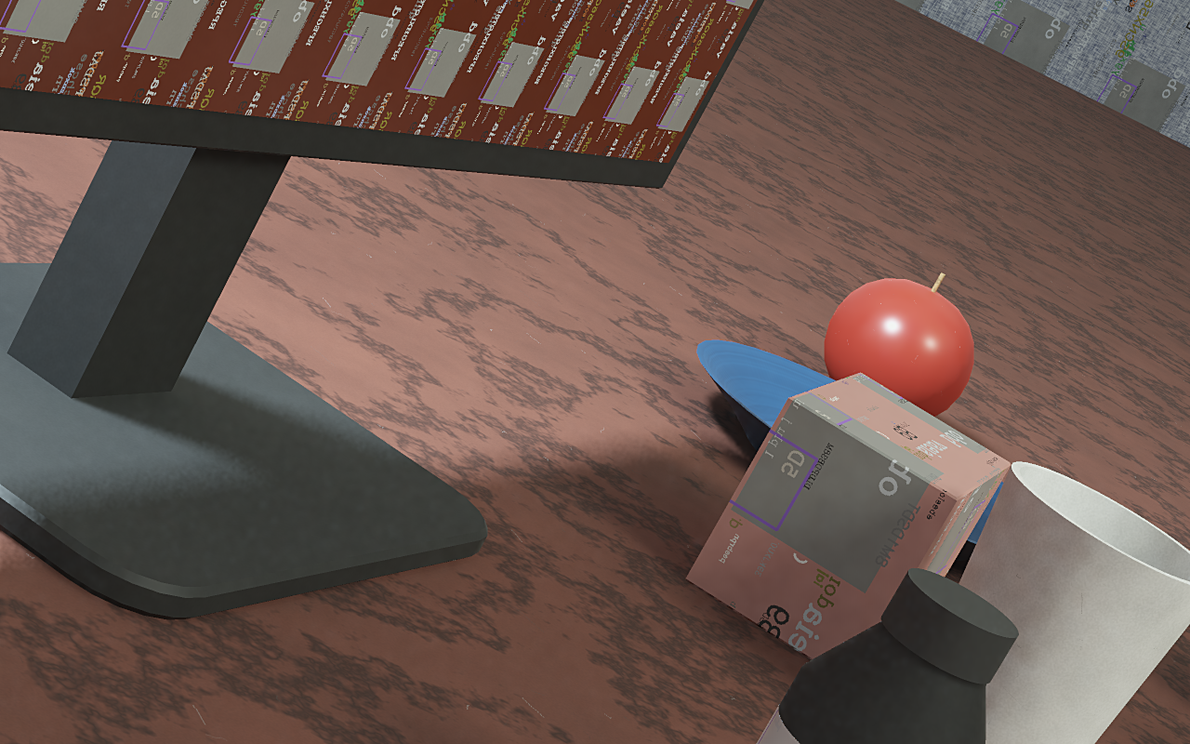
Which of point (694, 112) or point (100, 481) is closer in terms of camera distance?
point (100, 481)

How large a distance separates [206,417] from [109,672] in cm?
18.6

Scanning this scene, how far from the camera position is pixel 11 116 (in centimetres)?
66.4

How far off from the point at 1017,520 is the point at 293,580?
0.814 ft

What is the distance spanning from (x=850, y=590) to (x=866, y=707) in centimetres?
30.8

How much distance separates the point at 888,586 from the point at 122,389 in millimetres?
282

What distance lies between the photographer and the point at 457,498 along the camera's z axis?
884mm

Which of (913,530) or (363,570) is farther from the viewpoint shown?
(913,530)

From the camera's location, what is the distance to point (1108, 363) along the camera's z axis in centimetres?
200.6

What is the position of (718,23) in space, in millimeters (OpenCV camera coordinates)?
(46, -130, 1029)

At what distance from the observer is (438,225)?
129.2cm

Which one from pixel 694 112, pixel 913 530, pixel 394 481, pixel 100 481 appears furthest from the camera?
pixel 694 112

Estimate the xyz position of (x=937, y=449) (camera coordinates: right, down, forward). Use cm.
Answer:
(12.3, 2.8, 99.1)

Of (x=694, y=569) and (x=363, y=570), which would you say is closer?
(x=363, y=570)

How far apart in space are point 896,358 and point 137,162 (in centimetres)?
64.3

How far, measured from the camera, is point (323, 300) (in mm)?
1064

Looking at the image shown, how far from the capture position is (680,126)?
3.462 ft

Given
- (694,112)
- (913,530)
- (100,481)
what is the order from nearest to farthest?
(100,481) < (913,530) < (694,112)

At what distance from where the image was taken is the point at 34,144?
1061 millimetres

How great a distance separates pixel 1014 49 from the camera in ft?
16.574

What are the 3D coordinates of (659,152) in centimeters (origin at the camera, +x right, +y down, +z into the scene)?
(2.5, -8.4, 105.1)

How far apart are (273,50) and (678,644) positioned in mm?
253

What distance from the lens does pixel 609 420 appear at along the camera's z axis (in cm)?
111.7
